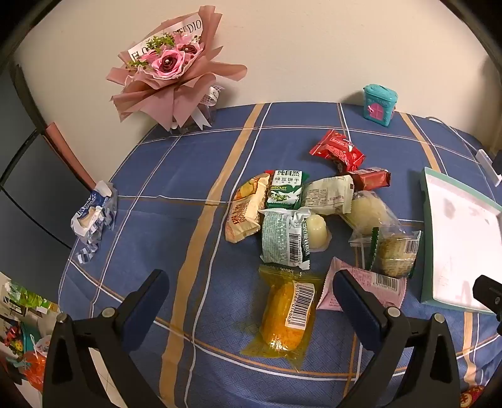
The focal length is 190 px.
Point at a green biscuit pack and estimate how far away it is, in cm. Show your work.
Position in the image: (284, 190)
Edge pixels: (270, 188), (301, 190)
Size in pixels = sqrt((301 - 270)**2 + (190 - 188)**2) = 31 px
Real size ~ 4.3 cm
Depth = focal length * real size / size in pixels = 190 * 4.3 / 31 = 26.4 cm
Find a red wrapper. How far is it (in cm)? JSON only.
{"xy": [337, 149], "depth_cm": 27.3}
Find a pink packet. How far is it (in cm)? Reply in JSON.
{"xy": [367, 282], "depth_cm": 16.5}
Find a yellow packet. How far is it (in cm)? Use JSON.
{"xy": [287, 314], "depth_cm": 16.2}
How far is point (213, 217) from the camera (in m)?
0.303
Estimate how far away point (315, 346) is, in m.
0.171
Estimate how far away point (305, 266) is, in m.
0.217
